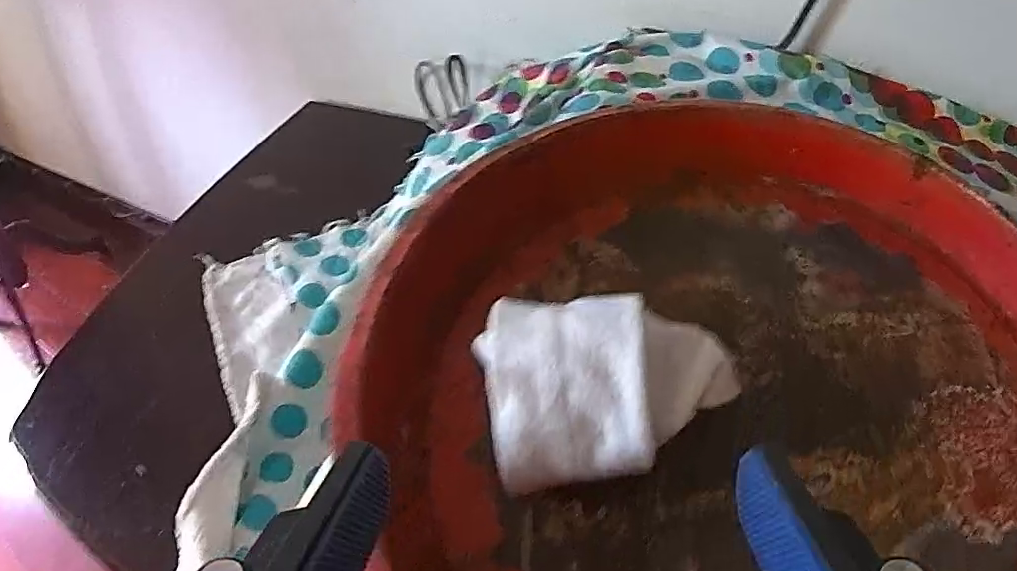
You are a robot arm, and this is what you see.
Question: Check whether the width of the white cloth located at x=590, y=385 is under 0.05 m.
Answer: No

